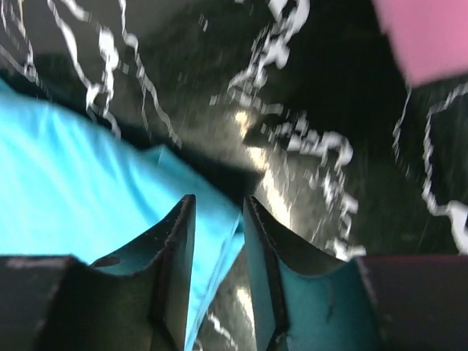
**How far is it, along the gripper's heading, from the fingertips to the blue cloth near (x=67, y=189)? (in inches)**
1.7 inches

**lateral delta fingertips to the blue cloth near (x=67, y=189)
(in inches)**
left 4.1 inches

